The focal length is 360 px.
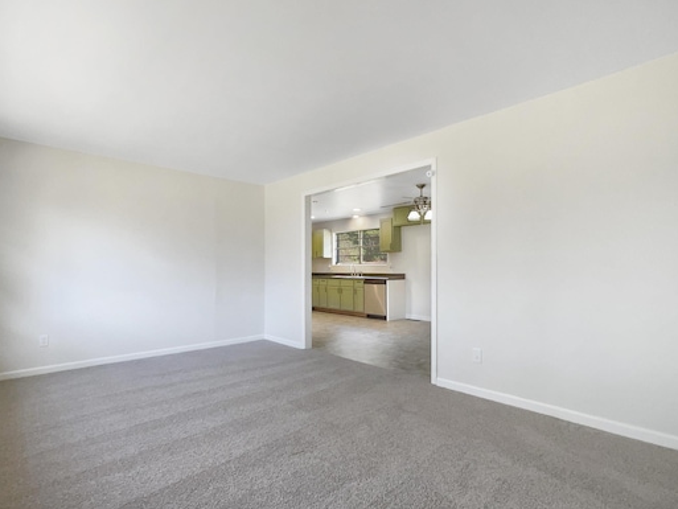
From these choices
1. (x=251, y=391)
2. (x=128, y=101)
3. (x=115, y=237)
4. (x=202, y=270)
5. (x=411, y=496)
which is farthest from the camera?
(x=202, y=270)

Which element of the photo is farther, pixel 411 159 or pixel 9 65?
pixel 411 159

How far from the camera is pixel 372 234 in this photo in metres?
9.58

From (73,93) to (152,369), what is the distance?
288cm

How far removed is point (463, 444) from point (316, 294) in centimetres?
760

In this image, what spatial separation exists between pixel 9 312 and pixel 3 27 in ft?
9.67

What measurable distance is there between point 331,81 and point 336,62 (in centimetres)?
24

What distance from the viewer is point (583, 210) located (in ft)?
9.17

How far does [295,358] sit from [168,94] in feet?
10.7

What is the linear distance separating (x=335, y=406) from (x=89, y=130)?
3.52 meters

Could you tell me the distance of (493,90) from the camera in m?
2.84

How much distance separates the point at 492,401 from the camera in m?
3.22

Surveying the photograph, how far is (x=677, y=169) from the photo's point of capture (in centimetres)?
245

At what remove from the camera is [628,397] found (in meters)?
2.61

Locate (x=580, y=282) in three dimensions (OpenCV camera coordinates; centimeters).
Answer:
(179, 21, 280)

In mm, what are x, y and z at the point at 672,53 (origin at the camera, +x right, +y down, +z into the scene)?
(2123, -1292, 2434)

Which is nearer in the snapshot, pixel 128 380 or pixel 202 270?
pixel 128 380

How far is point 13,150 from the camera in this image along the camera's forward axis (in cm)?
358

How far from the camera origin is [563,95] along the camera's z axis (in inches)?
113

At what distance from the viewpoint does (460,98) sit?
9.69 feet

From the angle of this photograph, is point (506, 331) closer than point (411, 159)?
Yes

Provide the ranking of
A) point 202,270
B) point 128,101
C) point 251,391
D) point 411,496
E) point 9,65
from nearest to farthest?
point 411,496 < point 9,65 < point 128,101 < point 251,391 < point 202,270

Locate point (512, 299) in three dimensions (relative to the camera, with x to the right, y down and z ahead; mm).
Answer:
(1455, 380, 3153)
